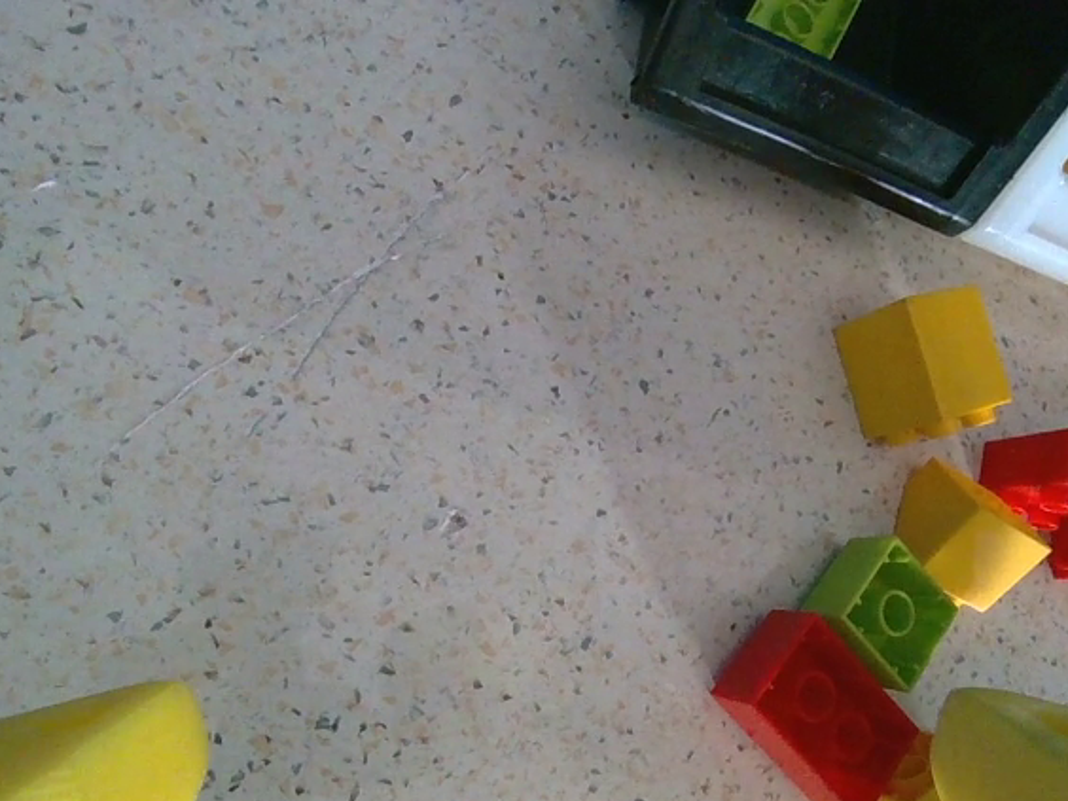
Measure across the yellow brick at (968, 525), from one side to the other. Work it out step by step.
Physical span: about 3.2 cm
Edges: (925, 569), (996, 498)
Span in the image = sqrt((996 - 925)^2 + (569 - 498)^2) = 100 px
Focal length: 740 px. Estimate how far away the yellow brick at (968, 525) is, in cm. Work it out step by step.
Distance = focal length * physical span / span in the image = 740 * 3.2 / 100 = 23.7 cm
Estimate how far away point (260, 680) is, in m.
0.17
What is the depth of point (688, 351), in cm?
22.3
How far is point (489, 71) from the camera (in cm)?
21.2
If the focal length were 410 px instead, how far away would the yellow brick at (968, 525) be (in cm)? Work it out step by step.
Distance = focal length * physical span / span in the image = 410 * 3.2 / 100 = 13.1 cm
